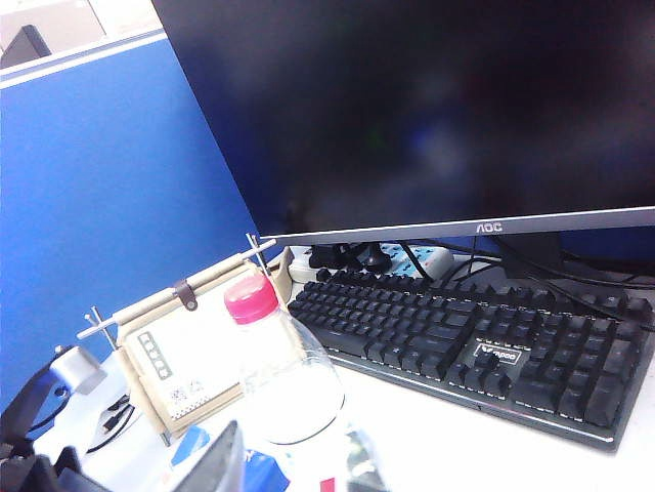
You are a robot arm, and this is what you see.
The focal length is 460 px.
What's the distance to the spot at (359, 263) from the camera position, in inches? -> About 26.7 inches.
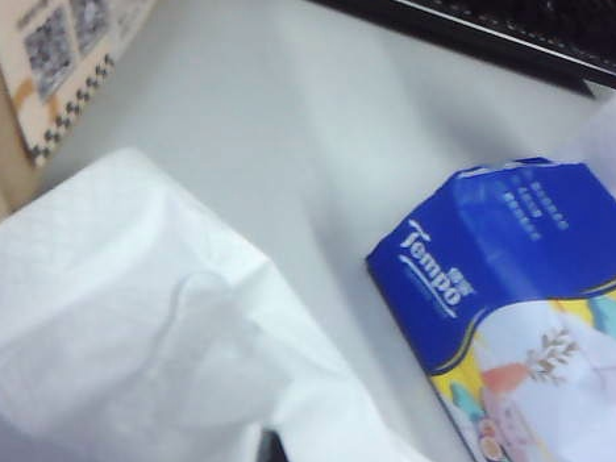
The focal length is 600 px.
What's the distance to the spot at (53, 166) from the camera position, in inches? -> About 7.1 inches.
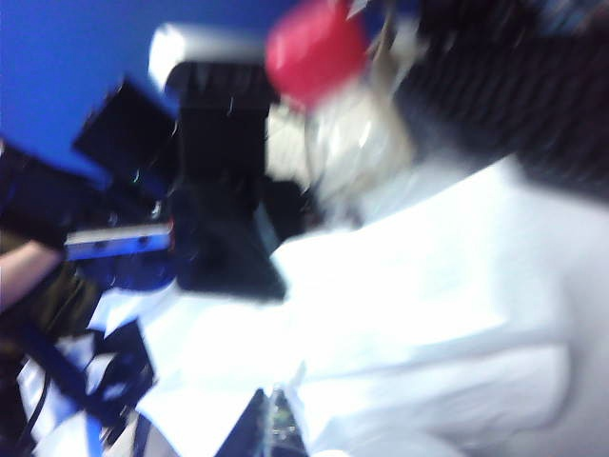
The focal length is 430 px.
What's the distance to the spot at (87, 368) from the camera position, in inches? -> About 39.0 inches.
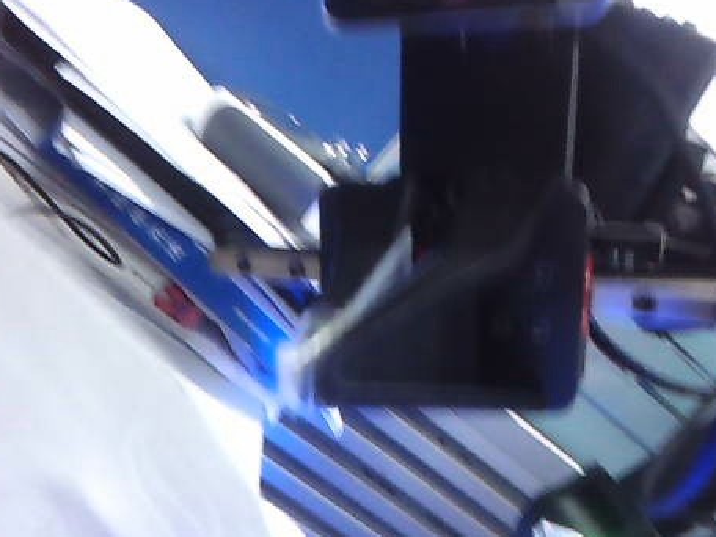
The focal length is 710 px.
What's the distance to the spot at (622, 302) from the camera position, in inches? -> About 7.3 inches.
